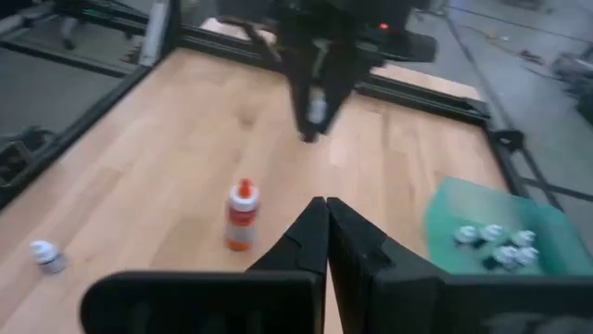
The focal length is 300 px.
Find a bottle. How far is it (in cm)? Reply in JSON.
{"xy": [244, 199], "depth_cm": 30.8}
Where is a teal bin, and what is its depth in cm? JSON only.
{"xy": [466, 204], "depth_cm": 46.7}
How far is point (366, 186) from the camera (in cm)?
48.6
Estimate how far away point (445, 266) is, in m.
0.410
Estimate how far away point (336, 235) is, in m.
0.088
